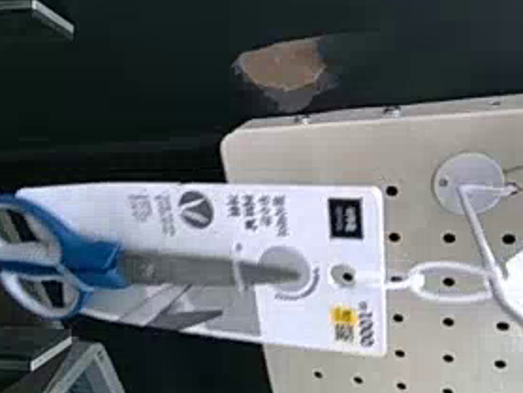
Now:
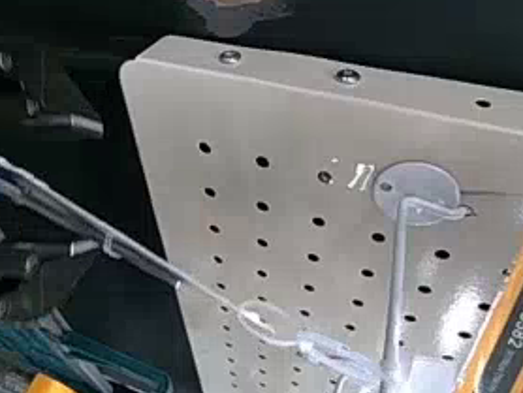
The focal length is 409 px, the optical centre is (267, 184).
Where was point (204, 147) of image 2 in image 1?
hidden
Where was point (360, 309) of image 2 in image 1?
[451, 328]
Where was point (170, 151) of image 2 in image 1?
hidden
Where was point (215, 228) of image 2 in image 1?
hidden
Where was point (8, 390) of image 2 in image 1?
out of view
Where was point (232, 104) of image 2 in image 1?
[310, 147]
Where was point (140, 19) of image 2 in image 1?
[228, 114]
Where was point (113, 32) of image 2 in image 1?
[207, 129]
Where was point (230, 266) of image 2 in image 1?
hidden
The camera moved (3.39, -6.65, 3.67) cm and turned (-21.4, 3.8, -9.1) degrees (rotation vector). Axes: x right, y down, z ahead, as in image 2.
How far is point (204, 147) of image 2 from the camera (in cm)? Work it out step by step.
In image 1: hidden, so can't triangulate
Depth by eye ≈ 19.6 cm
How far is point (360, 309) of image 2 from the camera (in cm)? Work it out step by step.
In image 1: (451, 328)
Lens distortion: small
Without the rotation = (451, 328) rotated by (21.4, -3.8, 9.1) degrees = (397, 191)
Disparity in y = 191 - 309 = -118 px
Pixels from centre = 191 - 184 = 7 px
Depth = (focal length × move down - pixels from centre × move ahead) / disparity = (409 × (-6.65) - 7 × 3.67) / (-118) = (-2719.85 - 25.69) / (-118) = -2745.54 / (-118) = 23.3 cm
